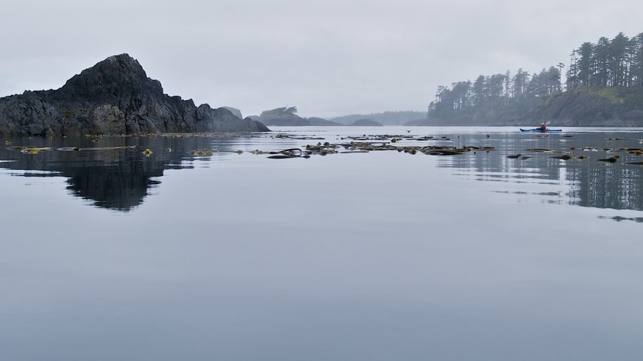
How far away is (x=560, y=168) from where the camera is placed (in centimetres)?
2709

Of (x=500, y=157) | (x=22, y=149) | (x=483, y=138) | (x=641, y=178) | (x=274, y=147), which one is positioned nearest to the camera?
(x=641, y=178)

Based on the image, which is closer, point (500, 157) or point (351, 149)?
point (500, 157)

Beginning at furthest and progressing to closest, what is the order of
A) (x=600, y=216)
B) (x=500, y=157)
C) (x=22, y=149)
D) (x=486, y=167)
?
1. (x=22, y=149)
2. (x=500, y=157)
3. (x=486, y=167)
4. (x=600, y=216)

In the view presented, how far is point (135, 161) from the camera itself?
105ft

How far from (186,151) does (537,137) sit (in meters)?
48.8

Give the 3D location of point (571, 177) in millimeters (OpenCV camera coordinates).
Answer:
(9890, -123, 22791)

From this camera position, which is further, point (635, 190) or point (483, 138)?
point (483, 138)

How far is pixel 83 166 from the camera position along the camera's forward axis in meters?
27.9

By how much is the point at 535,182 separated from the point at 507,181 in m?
1.01

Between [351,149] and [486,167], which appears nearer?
[486,167]

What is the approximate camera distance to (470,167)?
28.7 metres

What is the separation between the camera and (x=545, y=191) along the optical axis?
729 inches

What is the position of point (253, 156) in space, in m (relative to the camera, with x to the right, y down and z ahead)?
(-4.69, -1.69, 39.77)

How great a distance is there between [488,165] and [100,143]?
136ft

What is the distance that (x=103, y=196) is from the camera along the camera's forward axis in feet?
56.8

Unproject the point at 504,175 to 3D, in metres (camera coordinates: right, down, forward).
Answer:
(7.74, -0.21, 24.30)

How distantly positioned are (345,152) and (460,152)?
27.6 ft

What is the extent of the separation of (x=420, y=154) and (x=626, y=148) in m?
15.8

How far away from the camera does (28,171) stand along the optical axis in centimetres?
2583

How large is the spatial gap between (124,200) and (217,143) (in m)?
48.7

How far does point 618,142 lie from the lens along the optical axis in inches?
2164

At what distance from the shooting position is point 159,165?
3006 cm
